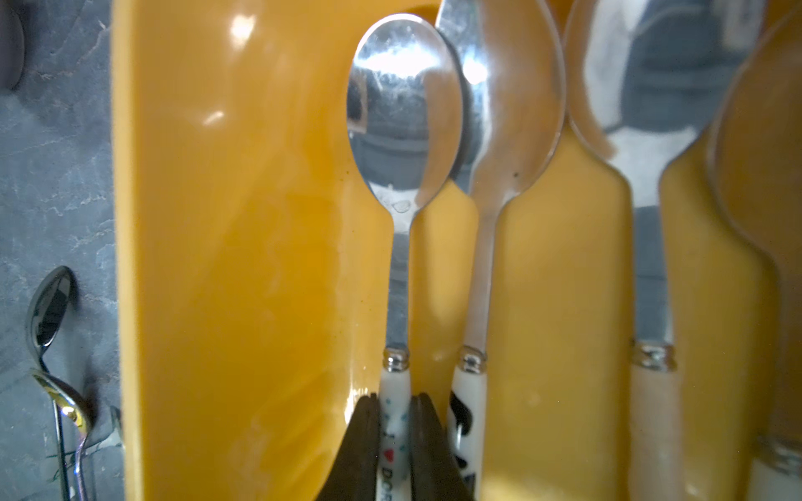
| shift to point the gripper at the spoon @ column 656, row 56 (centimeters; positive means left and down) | [-5.4, -9.5] |
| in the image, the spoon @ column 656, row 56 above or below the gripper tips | above |
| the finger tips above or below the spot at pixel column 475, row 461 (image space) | above |
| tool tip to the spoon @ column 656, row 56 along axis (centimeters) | 0.7 |
